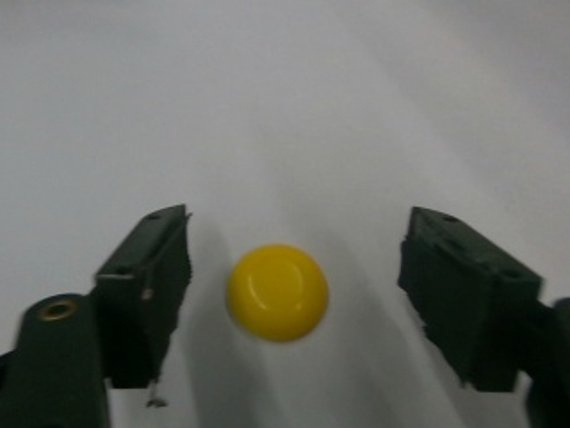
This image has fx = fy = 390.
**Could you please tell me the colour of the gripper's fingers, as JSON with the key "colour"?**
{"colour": "black"}

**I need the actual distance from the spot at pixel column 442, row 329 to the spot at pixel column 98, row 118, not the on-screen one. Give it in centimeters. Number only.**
13.8

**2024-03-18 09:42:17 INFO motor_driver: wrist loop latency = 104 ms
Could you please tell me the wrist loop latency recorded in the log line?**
104 ms

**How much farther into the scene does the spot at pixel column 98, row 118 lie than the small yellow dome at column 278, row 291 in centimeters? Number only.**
3.7

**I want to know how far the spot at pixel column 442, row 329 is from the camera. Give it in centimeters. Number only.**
8.2

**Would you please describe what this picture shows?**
A small, round yellow object sits on a plain white surface between the two dark fingers of a gripper.

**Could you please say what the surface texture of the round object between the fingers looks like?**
Smooth and slightly shiny

